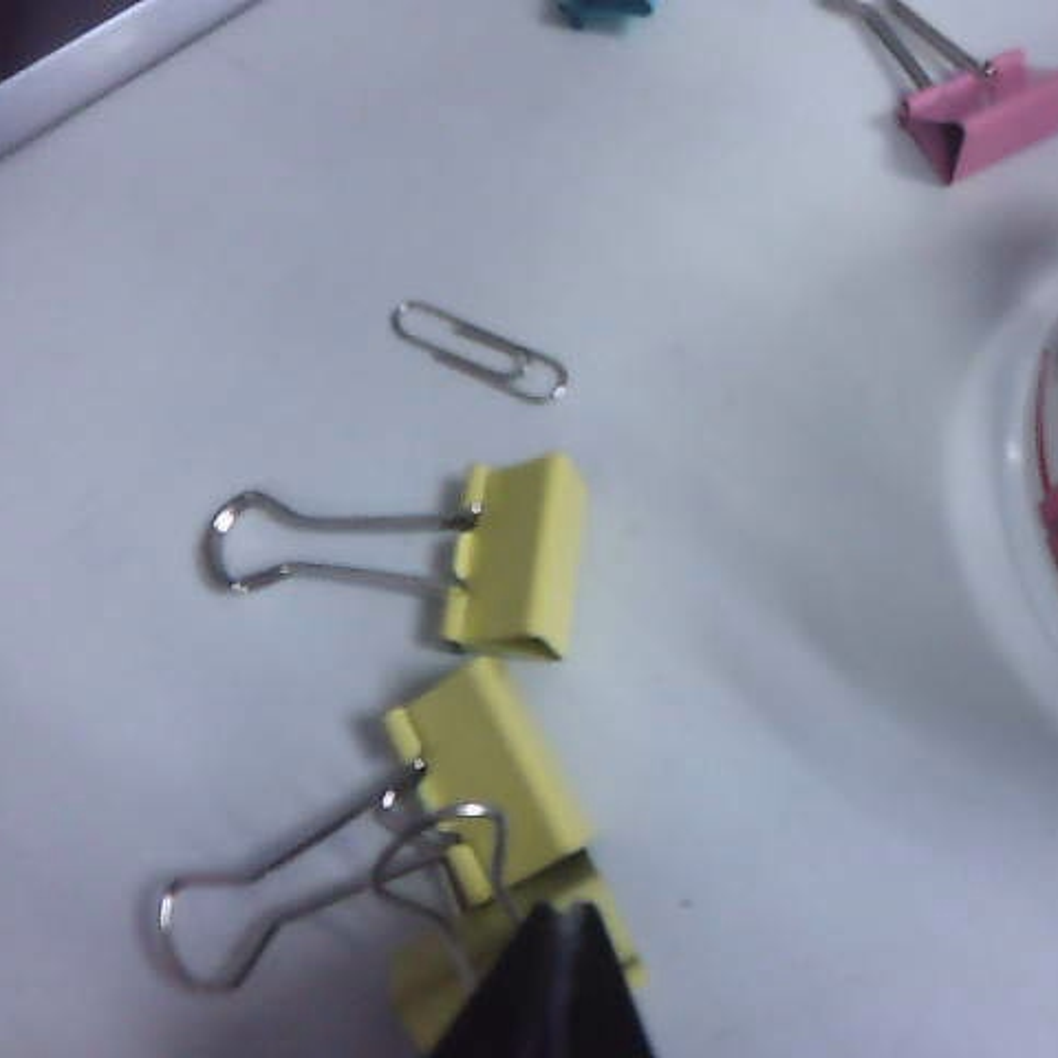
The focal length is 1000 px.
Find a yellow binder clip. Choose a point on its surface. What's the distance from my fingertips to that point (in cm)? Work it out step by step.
Where the fingertips would meet: at (571, 932), depth ≈ 9.5 cm
Yellow binder clip: at (510, 585), depth ≈ 12.8 cm
Ahead = object depth - fingertip depth = 12.8 - 9.5 = 3.3 cm
Right of the fingertips ≈ -1.1 cm
Down from the fingertips ≈ -3.1 cm
Distance = √(ahead² + right² + down²) = √(3.3² + (-1.1)² + (-3.1)²) = 4.7 cm
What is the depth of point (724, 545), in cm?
14.2
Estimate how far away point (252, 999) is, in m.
0.116
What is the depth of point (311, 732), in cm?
12.8
